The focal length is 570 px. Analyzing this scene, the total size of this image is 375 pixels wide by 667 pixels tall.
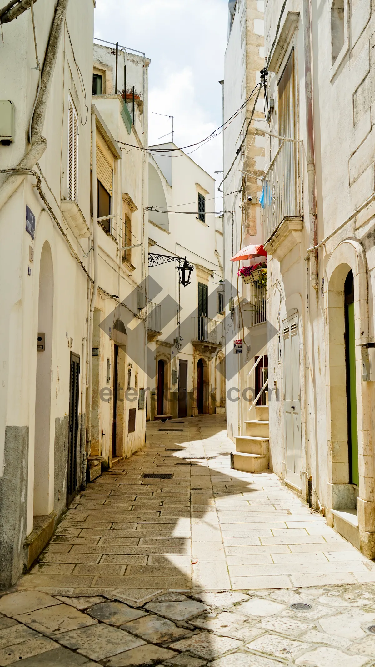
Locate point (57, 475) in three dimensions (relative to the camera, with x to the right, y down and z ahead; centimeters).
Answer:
(-145, 159, 639)

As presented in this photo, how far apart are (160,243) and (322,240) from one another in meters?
19.5

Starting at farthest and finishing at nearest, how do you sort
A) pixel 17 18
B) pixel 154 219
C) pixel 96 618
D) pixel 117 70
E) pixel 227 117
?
pixel 154 219
pixel 227 117
pixel 117 70
pixel 17 18
pixel 96 618

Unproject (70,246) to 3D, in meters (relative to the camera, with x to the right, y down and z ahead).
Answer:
(-1.45, -1.08, 7.11)

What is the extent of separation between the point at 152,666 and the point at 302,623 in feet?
3.56

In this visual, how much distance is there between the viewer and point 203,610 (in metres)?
3.99

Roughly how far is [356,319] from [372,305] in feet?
0.99

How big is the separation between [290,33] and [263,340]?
7222mm

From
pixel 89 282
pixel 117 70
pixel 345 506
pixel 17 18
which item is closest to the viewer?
pixel 17 18

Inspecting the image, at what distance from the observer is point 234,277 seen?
1650 centimetres

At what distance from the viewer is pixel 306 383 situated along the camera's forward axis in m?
7.53

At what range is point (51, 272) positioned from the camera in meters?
6.11

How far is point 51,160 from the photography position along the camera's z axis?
594cm

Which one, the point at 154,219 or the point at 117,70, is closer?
the point at 117,70

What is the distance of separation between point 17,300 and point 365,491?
11.3ft

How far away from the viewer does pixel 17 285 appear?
461cm

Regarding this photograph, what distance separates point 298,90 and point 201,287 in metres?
22.4

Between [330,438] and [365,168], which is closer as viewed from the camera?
[365,168]

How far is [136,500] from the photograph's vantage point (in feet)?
25.1

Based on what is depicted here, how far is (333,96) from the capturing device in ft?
20.6

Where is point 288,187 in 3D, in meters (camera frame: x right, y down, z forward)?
(1.43, -2.07, 8.11)

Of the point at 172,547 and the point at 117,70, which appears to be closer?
the point at 172,547

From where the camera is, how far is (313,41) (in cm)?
714
